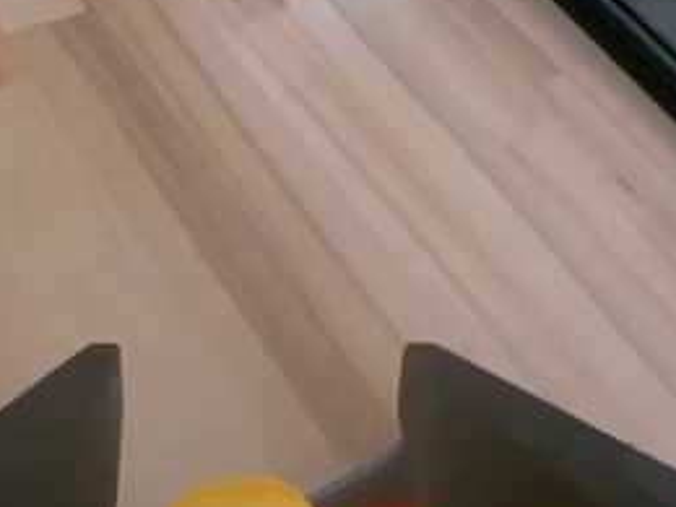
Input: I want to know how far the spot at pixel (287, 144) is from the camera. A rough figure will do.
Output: It's 37 cm away.
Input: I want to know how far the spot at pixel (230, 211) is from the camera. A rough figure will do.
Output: It's 34 cm away.
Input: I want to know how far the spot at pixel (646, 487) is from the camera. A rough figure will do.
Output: It's 7 cm away.
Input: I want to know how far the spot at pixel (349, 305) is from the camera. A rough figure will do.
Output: It's 34 cm away.
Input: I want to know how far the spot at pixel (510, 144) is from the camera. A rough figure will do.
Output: It's 42 cm away.
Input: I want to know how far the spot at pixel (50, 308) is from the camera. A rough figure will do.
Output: It's 29 cm away.
